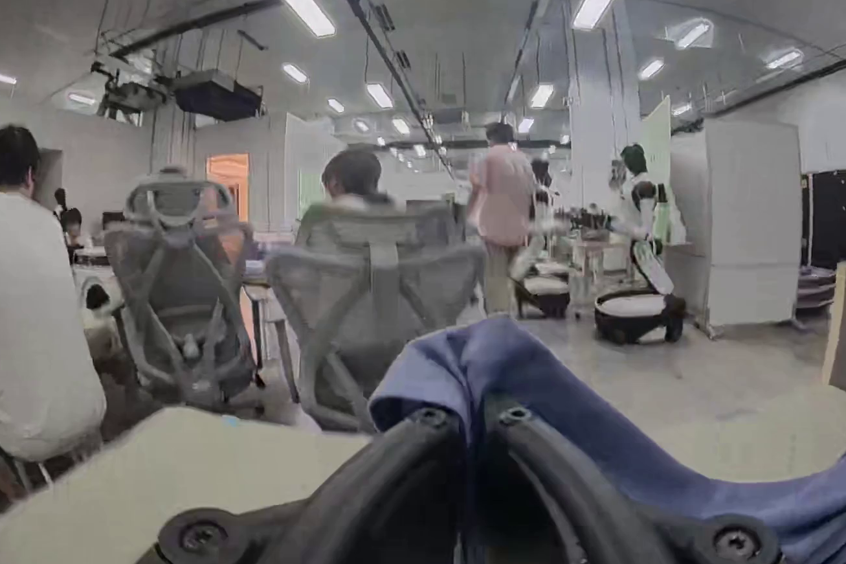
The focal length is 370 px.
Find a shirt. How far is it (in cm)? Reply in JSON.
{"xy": [503, 179], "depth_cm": 264.6}
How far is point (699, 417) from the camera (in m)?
1.395
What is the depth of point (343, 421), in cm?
88.4
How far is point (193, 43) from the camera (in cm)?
492.6
